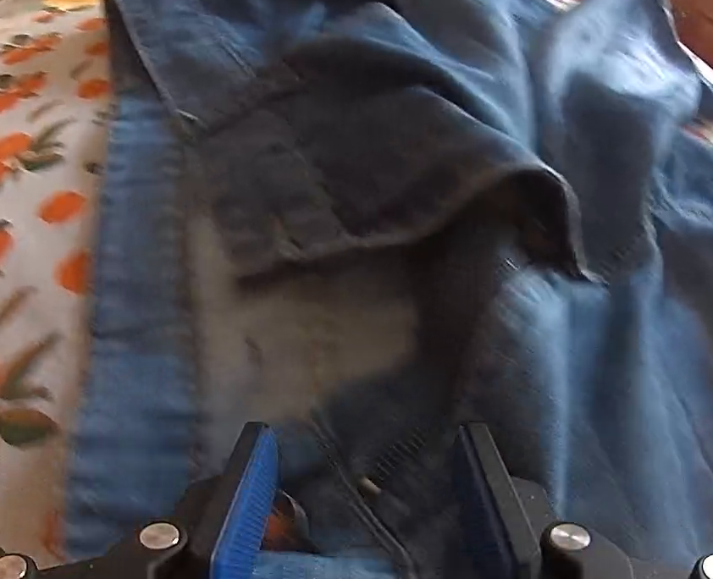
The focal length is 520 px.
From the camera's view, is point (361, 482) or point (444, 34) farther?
point (444, 34)

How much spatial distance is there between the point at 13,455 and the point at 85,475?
0.103 ft

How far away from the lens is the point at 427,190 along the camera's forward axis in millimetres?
178

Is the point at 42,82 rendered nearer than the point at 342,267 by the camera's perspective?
No

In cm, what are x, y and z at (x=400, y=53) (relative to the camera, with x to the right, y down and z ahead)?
(1.8, -9.7, 20.1)

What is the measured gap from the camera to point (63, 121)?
232 millimetres

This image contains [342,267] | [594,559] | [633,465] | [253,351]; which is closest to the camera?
[594,559]

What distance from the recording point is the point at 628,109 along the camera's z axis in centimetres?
22.0

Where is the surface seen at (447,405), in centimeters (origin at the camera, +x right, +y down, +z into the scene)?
(2.6, 3.4, 14.9)

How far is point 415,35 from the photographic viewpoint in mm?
219

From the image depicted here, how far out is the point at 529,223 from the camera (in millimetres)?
170

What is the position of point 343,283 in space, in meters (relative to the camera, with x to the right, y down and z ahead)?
(-0.005, -0.002, 0.184)

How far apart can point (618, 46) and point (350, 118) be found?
9.75 inches

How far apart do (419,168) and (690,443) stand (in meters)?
0.135

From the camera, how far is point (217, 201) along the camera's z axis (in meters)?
0.199

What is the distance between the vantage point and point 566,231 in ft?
0.556

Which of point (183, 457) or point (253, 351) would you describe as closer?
point (183, 457)

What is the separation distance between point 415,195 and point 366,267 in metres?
0.031

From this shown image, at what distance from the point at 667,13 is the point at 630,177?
316mm

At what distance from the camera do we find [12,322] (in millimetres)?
160

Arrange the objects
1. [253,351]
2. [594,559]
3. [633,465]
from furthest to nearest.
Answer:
[253,351]
[633,465]
[594,559]

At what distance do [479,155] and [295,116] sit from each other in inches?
3.45

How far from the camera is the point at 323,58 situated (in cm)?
22.3
